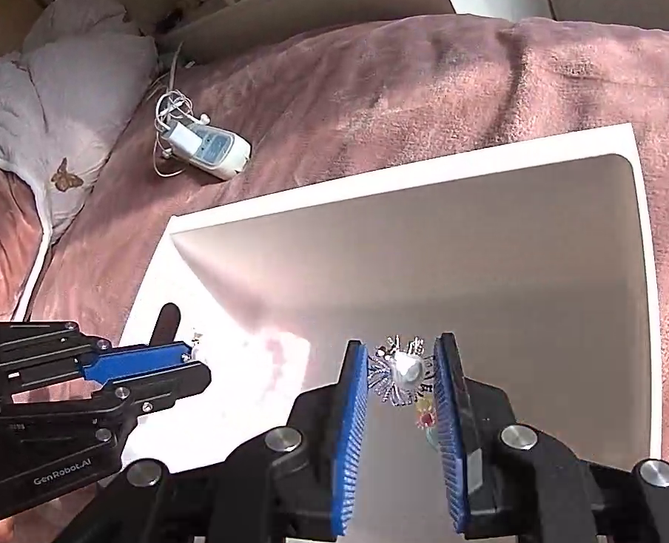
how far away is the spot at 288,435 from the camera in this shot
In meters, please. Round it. 0.09m.
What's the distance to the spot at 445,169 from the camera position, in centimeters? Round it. 18cm.
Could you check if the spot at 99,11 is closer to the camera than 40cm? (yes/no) No.
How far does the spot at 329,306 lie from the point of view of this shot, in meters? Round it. 0.31m.
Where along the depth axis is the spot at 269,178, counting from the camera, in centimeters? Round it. 43cm.
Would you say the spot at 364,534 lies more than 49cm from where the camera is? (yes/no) No.
